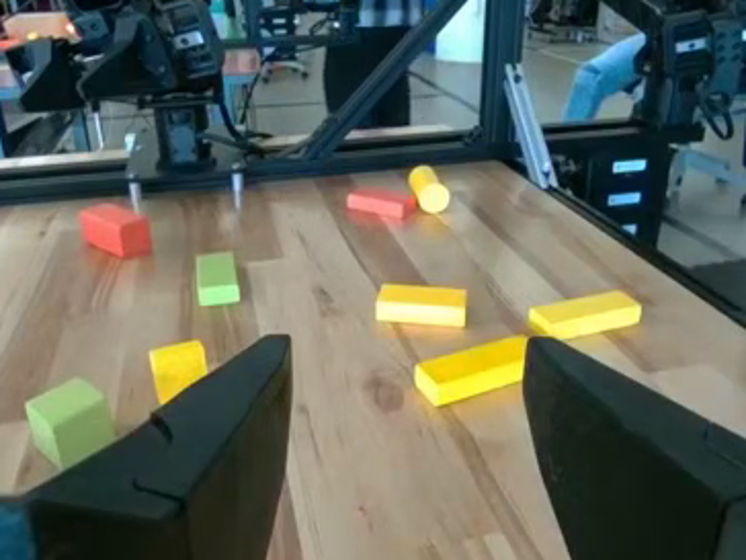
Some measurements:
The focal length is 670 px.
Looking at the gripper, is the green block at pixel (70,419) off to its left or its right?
Left.
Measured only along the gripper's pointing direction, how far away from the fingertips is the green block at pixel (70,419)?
0.186 m.
